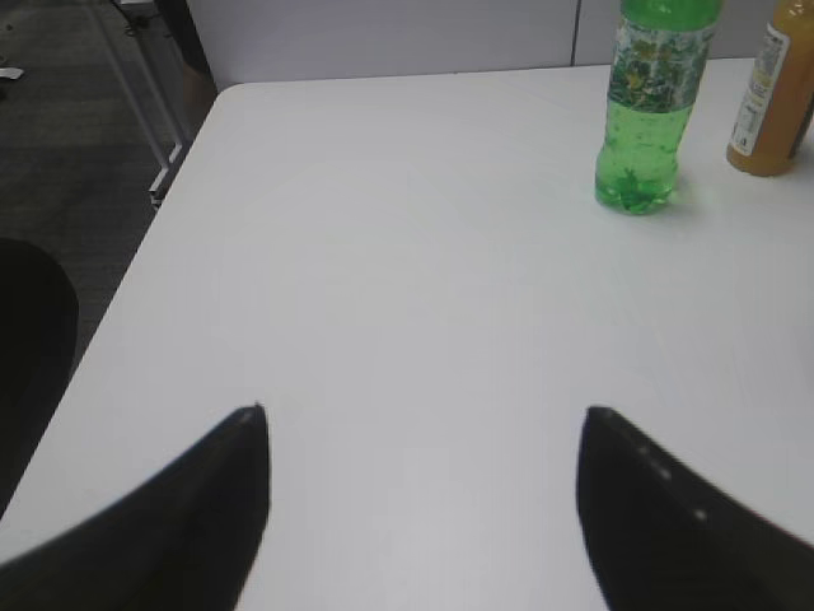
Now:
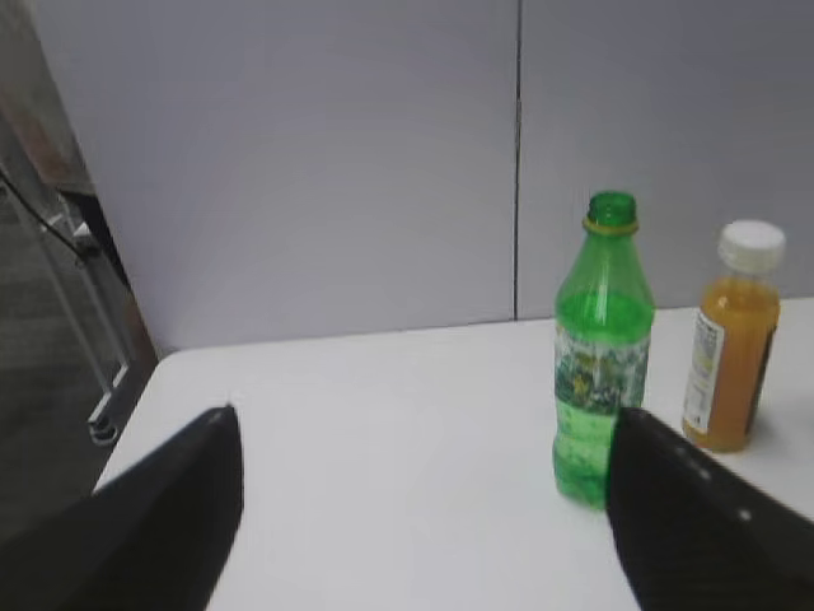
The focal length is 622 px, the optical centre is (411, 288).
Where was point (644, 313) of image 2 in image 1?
[710, 6]
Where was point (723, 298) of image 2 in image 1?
[796, 6]
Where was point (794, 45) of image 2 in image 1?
out of view
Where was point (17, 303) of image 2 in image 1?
[72, 84]
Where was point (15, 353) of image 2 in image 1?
[76, 131]
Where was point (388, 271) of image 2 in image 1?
[447, 3]
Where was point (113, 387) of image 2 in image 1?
[170, 162]
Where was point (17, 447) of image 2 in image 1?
[87, 215]
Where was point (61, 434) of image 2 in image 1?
[126, 207]
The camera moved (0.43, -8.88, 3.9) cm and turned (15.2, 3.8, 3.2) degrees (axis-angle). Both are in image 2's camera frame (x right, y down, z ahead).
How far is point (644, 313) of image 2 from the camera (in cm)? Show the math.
Same point in image 1: (710, 6)
Lens distortion: small
Without the rotation = (710, 6) rotated by (-15.2, -3.8, -3.2) degrees = (629, 179)
Parallax in y = 179 − 313 = -134 px
Pixels from centre = 179 − 288 = -109 px
Depth = (focal length × move down − pixels from centre × move ahead) / parallax = (622 × (-8.88) − (-109) × 3.9) / (-134) = (-5523.36 − (-425.1)) / (-134) = -5098.26 / (-134) = 38.0 cm
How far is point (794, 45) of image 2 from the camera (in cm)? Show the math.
Same point in image 1: out of view, so can't triangulate
Depth ≈ 53.0 cm
